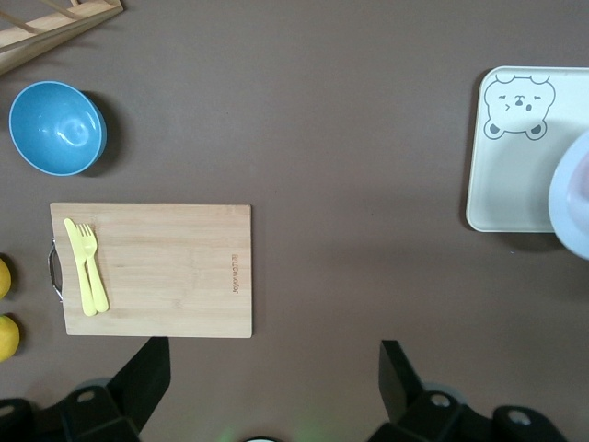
How far off is pixel (x=192, y=132) from whoever took this picture?
Answer: 57.4 cm
Kindly provide the distance between pixel (x=539, y=122) and pixel (x=294, y=82).
Answer: 40.4 cm
how far is pixel (x=437, y=29) from pixel (x=192, y=132) in real life
Answer: 41.7 cm
Length of the straight line joining pixel (x=367, y=75) and pixel (x=30, y=252)?
Answer: 63.8 cm
In this picture, how far from the camera is pixel (x=294, y=82)?
Answer: 56.1 cm
Tell me the distance between the camera and pixel (x=539, y=122).
Answer: 57.8 cm
Report the depth value at pixel (x=367, y=75).
Answer: 56.1 cm
